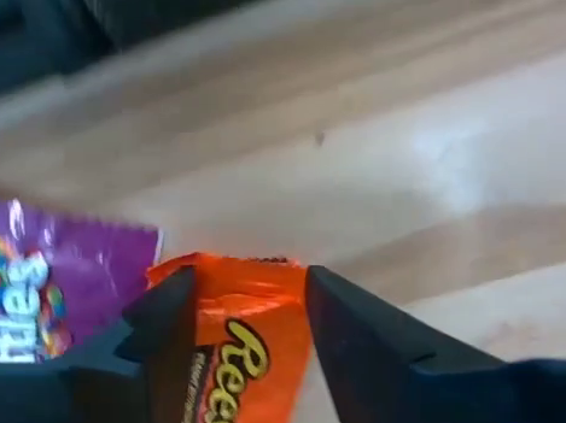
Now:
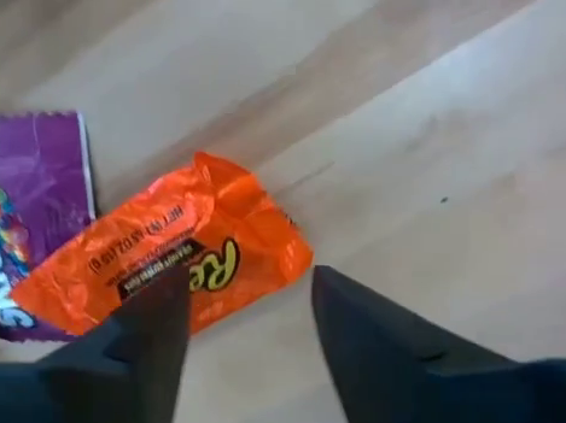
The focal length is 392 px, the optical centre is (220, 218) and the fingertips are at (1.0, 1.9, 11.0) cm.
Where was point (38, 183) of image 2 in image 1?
[99, 292]
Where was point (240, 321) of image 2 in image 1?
out of view
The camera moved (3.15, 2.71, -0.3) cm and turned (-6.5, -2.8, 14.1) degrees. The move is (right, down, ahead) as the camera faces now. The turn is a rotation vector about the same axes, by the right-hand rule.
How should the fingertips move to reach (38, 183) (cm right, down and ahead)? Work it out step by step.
Match in image 1: (99, 292)
Lens distortion: small
Without the rotation = (99, 292) rotated by (6.5, 2.8, -14.1) degrees = (137, 270)
Parallax in x = 137 - 38 = 99 px
Pixels from centre = 137 - 220 = -83 px
Depth = (focal length * move right - pixels from centre * move ahead) / parallax = (392 * 3.15 - (-83) * (-0.3)) / 99 = (1234.8 - 24.9) / 99 = 1209.9 / 99 = 12.2 cm
Right of the camera = (x - centre x) * depth / focal length = (38 - 220) * 12.2 / 392 = -5.7 cm
Down from the camera = (y - centre y) * depth / focal length = (183 - 218) * 12.2 / 392 = -1.1 cm
Offset = (right, down, depth) - fingertips = (-5.7, -1.1, 12.2) - (1.0, 1.9, 11.0) = (-6.7, -3.0, 1.2) cm
Between the fingers? no
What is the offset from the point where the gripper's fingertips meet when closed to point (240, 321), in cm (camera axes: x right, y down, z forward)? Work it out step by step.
Match in image 1: out of view, so can't triangulate
Estimated depth ~ 14.5 cm
Right of the camera = (x - centre x) * depth / focal length = (240 - 220) * 14.5 / 392 = 0.7 cm
Down from the camera = (y - centre y) * depth / focal length = (321 - 218) * 14.5 / 392 = 3.8 cm
Offset = (right, down, depth) - fingertips = (0.7, 3.8, 14.5) - (1.0, 1.9, 11.0) = (-0.3, 1.9, 3.5) cm
Between the fingers? no
